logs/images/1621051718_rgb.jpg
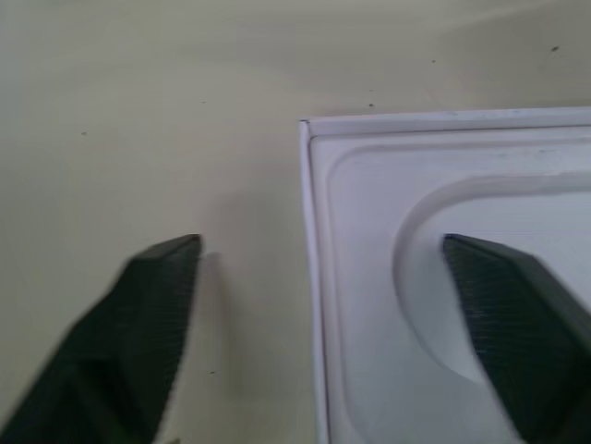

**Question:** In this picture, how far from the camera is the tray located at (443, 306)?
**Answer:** 9.9 centimetres

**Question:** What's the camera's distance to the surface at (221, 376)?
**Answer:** 9.7 centimetres

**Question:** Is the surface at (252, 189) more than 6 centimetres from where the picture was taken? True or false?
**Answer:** true

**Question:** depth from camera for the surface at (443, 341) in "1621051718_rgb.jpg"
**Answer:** 9.5 centimetres

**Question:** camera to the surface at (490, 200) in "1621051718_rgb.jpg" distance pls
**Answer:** 11.3 centimetres

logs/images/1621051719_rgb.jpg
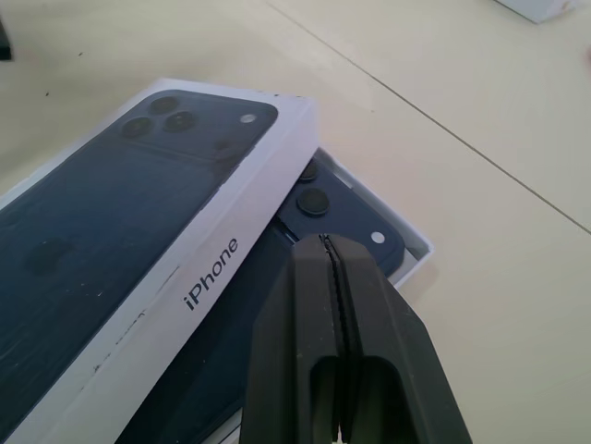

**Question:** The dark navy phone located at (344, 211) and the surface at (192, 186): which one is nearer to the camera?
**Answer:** the surface at (192, 186)

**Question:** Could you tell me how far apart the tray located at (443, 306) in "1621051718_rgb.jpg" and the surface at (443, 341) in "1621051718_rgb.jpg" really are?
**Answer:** 0.9 centimetres

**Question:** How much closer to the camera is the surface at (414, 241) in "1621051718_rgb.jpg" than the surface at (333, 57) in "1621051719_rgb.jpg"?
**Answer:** 18.0 centimetres

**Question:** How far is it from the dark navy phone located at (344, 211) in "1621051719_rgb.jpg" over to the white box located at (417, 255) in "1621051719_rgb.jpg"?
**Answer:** 3.9 centimetres

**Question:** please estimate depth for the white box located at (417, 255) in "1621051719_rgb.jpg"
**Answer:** 16.4 centimetres

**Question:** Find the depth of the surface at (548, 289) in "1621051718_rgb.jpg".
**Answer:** 6.6 centimetres

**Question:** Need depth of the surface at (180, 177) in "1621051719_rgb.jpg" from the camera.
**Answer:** 13.4 centimetres

